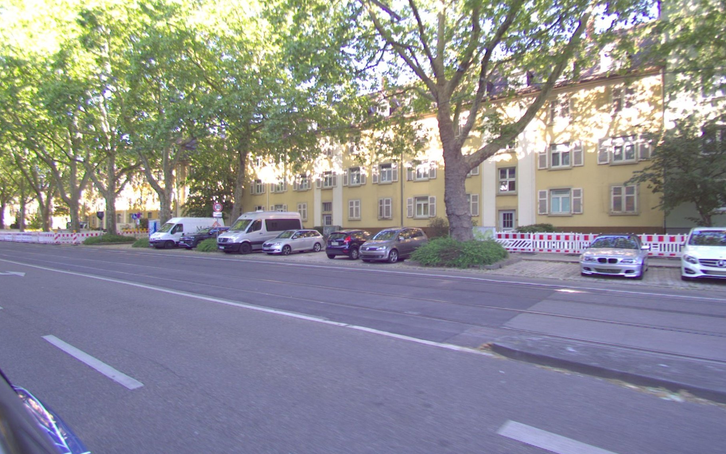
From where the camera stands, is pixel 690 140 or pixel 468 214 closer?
pixel 468 214

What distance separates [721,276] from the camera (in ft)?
35.8

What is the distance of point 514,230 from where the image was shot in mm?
24883

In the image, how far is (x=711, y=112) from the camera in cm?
2066

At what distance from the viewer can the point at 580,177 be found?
24755 millimetres

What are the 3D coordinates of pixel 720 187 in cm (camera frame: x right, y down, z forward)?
(1564, -169, 1728)

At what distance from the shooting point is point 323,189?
37806 millimetres

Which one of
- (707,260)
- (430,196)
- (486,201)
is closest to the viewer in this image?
(707,260)

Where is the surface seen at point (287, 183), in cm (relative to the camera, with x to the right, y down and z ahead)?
(-785, -443, 4111)

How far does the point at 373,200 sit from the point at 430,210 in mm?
5680

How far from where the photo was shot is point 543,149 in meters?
26.0

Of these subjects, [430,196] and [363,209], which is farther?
[363,209]

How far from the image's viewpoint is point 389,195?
33.5 meters

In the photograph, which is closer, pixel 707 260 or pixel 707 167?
pixel 707 260

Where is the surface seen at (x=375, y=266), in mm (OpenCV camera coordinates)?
(469, 1544, 15728)

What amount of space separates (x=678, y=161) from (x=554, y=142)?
6527 millimetres

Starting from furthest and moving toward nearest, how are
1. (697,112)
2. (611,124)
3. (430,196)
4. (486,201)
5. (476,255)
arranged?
(430,196) > (486,201) > (611,124) > (697,112) > (476,255)

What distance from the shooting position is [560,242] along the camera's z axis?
19.8 m

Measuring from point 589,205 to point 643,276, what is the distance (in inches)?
544

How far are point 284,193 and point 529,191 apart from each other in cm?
2431

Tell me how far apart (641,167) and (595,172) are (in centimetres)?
229

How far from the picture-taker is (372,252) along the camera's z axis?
17.5 meters

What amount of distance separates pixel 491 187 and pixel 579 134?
6.23m
